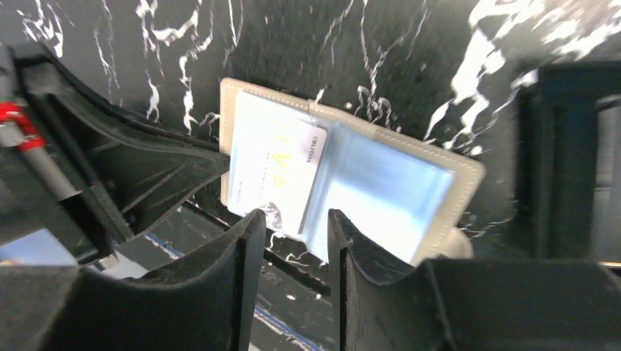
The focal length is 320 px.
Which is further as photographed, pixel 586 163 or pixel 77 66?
pixel 77 66

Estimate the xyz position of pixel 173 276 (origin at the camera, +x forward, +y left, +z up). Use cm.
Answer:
(7.1, 3.1, -2.2)

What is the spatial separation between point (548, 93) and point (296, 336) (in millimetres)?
268

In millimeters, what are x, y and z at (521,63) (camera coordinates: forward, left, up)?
(141, -94, 52)

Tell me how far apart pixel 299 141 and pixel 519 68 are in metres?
0.115

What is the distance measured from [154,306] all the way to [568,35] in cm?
17.4

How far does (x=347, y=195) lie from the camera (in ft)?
0.638

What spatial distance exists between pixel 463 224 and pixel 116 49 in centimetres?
27.2

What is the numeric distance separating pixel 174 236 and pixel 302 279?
140 mm

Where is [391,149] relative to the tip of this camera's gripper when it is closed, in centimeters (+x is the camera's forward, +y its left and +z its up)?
(2.6, -5.2, 3.4)

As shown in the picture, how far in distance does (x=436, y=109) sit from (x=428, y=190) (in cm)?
4.4

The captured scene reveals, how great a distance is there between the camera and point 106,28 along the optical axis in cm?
23.3

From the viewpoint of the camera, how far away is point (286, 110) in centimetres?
18.8

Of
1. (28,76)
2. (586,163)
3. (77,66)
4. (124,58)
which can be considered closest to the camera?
(28,76)

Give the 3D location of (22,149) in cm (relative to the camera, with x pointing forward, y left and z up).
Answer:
(12.4, 11.4, 1.2)

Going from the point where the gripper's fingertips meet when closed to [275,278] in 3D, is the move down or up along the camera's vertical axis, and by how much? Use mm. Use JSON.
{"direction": "down", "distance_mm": 69}

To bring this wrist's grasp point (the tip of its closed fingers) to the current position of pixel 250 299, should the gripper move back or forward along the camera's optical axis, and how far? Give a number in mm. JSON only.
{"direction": "back", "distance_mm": 36}

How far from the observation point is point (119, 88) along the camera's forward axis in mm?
254

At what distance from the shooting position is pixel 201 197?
0.880ft

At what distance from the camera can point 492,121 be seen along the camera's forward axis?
0.155 meters

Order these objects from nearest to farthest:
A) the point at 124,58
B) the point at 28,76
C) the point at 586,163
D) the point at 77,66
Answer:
the point at 28,76 → the point at 586,163 → the point at 124,58 → the point at 77,66

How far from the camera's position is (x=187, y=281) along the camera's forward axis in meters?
0.063

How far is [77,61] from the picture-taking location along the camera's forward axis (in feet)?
0.858

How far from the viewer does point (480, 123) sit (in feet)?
0.518

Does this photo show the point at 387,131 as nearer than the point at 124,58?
Yes

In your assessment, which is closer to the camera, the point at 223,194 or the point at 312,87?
the point at 312,87

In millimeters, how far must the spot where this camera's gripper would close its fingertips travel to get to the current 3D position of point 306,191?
56
